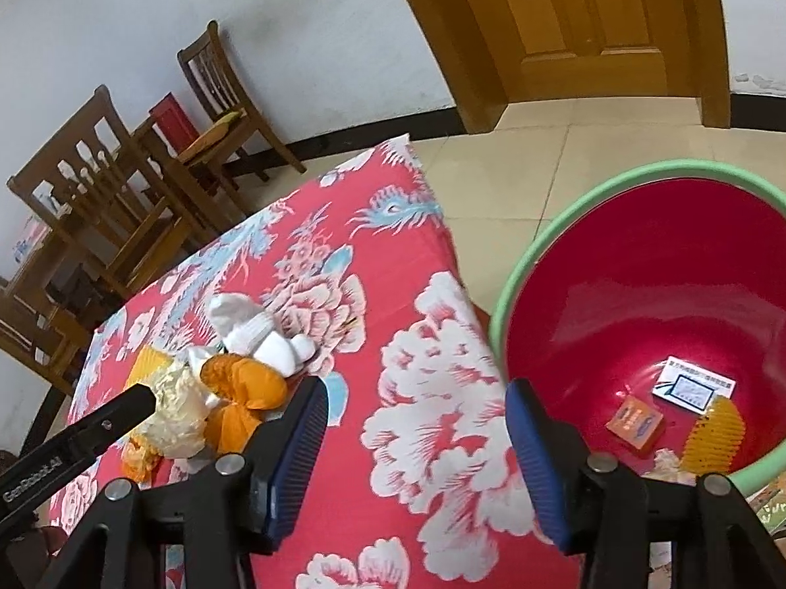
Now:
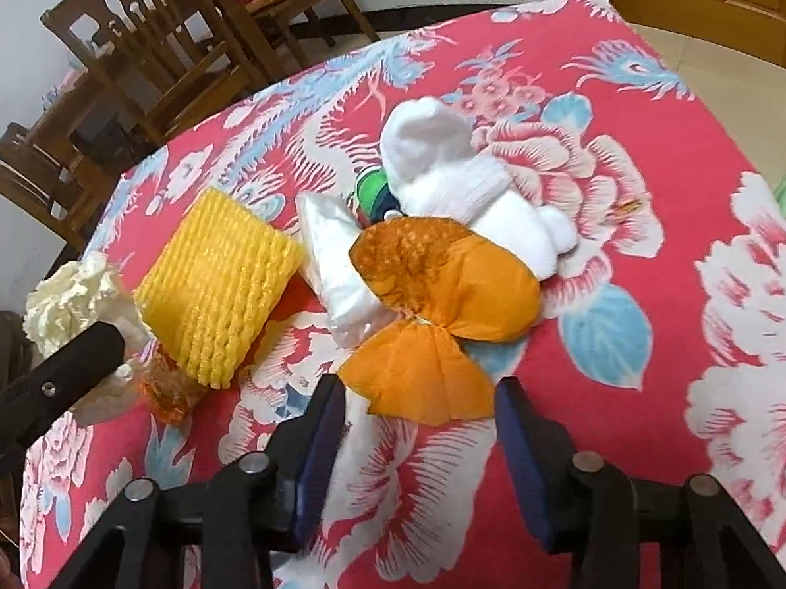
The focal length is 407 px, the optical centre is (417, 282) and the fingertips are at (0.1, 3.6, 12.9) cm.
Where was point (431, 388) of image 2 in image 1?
[240, 435]
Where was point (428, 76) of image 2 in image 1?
[272, 247]
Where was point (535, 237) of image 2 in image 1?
[283, 354]
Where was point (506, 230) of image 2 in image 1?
[269, 353]
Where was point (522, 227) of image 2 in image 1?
[277, 350]
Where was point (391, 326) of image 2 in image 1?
[223, 407]
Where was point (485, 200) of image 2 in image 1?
[258, 340]
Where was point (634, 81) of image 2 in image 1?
[386, 222]
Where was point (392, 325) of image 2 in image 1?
[224, 407]
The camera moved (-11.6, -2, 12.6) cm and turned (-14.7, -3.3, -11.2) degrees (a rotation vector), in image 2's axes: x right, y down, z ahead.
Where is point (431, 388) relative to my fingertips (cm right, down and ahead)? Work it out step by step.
Same point in image 1: (240, 435)
Lens distortion: too large to triangulate
Depth ≈ 12.6 cm
Right of the camera = (x - centre x) * depth / focal length = (431 - 417) * 12.6 / 407 = 0.4 cm
Down from the camera = (y - centre y) * depth / focal length = (388 - 282) * 12.6 / 407 = 3.3 cm
Offset = (right, down, depth) - fingertips = (0.4, 3.3, 12.6) - (0.1, 3.6, 12.9) = (0.3, -0.3, -0.3) cm
If I closed now, would that point be between the fingertips? yes
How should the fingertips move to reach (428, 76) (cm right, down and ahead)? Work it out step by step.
Same point in image 1: (272, 247)
Lens distortion: too large to triangulate
Depth ≈ 26.1 cm
Right of the camera ≈ 0.8 cm
Down from the camera ≈ -14.6 cm
Offset = (right, down, depth) - fingertips = (0.8, -14.6, 26.1) - (0.1, 3.6, 12.9) = (0.7, -18.2, 13.2) cm
If I closed now, would that point be between the fingertips? no
